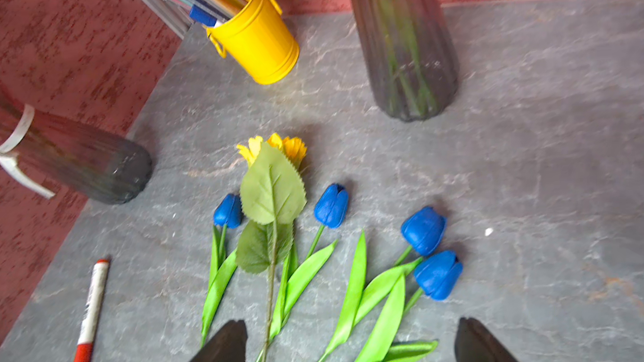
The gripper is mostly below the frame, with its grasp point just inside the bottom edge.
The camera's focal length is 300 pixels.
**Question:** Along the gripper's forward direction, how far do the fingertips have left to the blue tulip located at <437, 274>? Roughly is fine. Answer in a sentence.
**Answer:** The remaining forward travel before the fingers are even with the blue tulip located at <437, 274> is 5 in.

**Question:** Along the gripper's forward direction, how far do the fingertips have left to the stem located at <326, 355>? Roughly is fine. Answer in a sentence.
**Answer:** The remaining forward travel before the fingers are even with the stem located at <326, 355> is 5 in.

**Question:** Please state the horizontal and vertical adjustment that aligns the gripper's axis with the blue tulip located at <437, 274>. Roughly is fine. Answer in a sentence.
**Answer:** To line the gripper up with the blue tulip located at <437, 274> in its own frame, it should move 3 in right and 4 in down.

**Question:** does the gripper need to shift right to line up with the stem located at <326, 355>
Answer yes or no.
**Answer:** No.

